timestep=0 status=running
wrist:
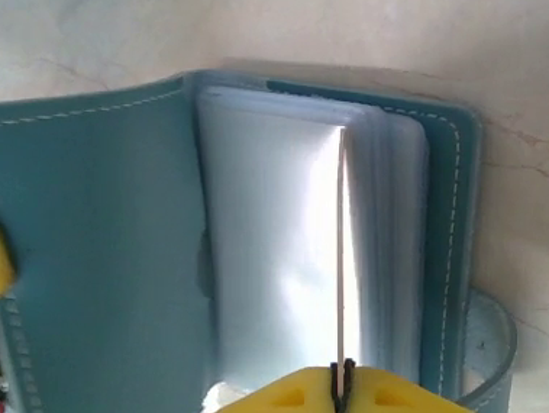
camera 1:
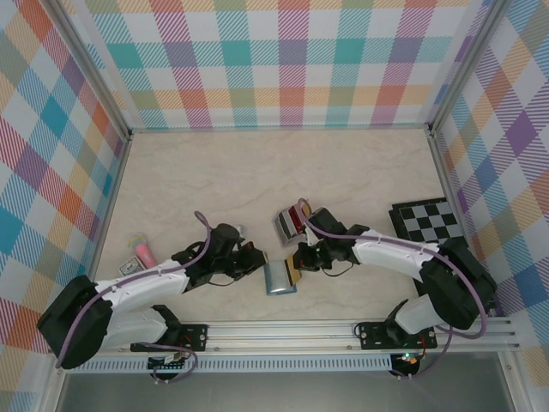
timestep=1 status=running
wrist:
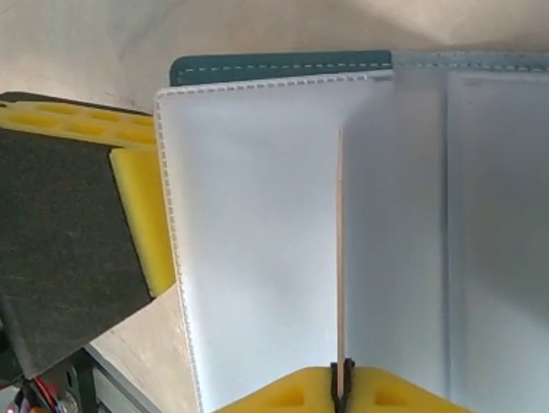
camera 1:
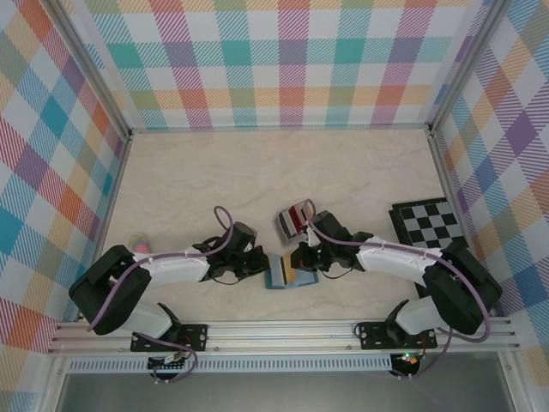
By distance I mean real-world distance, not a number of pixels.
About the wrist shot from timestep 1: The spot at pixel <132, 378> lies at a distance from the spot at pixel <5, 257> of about 19.4 cm.
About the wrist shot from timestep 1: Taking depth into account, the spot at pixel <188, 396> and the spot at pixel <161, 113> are 16.3 cm apart.
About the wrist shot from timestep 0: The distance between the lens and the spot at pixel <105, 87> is 20.6 cm.
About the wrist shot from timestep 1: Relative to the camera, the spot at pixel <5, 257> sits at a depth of 12.6 cm.
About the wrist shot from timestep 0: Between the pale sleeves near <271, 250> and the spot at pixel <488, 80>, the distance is 6.8 cm.
